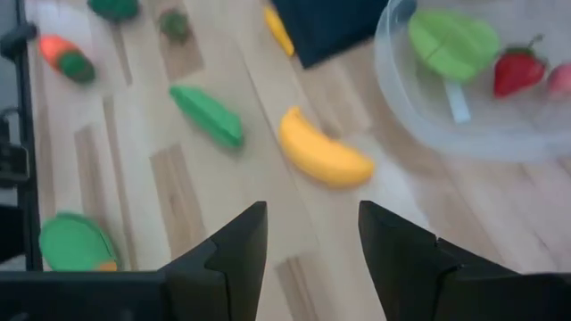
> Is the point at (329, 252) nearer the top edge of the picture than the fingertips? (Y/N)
N
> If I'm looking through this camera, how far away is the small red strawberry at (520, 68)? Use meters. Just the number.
0.222
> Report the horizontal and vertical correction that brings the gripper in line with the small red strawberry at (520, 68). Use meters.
0.169 right; 0.046 up
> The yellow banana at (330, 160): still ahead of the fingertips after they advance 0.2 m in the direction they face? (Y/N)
N
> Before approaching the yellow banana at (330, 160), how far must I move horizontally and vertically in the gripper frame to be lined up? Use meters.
0.025 right; 0.027 down
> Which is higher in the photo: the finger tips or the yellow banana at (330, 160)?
the yellow banana at (330, 160)
